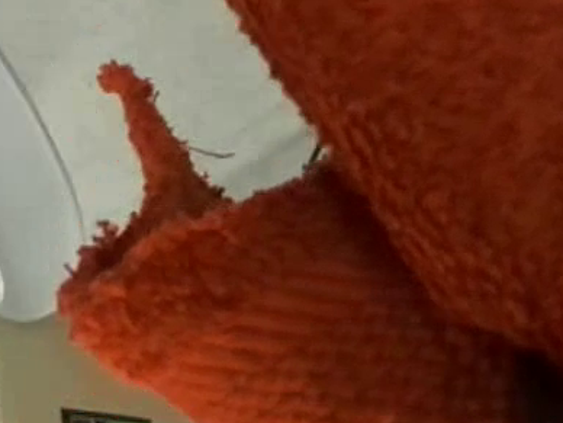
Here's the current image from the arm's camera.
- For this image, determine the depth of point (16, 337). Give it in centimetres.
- 144.9 cm
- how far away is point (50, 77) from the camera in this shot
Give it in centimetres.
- 133.5 cm
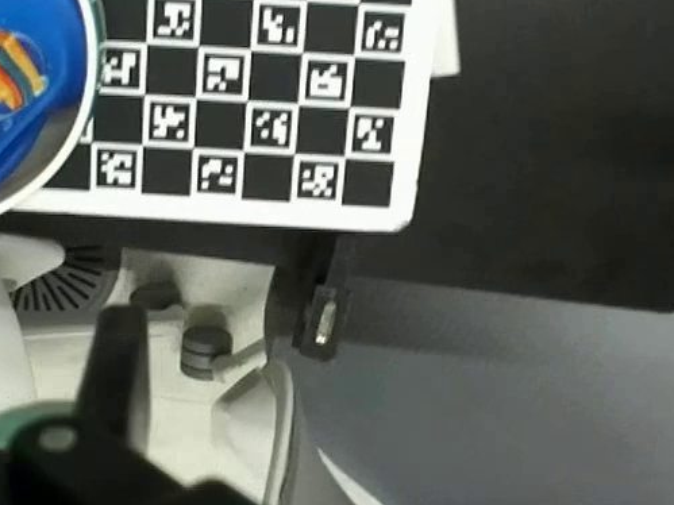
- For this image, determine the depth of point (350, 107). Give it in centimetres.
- 42.3 cm
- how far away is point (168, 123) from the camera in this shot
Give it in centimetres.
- 41.5 cm
